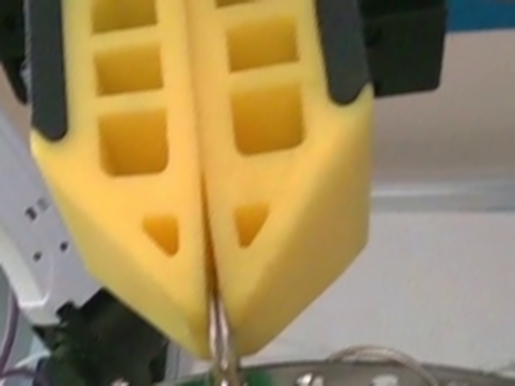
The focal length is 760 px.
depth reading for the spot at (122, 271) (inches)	4
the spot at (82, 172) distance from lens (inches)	4
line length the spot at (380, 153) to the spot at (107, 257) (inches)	28
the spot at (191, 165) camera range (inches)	4
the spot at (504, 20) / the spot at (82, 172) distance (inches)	26
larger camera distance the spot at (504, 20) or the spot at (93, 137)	spot at (504, 20)
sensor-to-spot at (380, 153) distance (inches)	32
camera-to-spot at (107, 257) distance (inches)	4
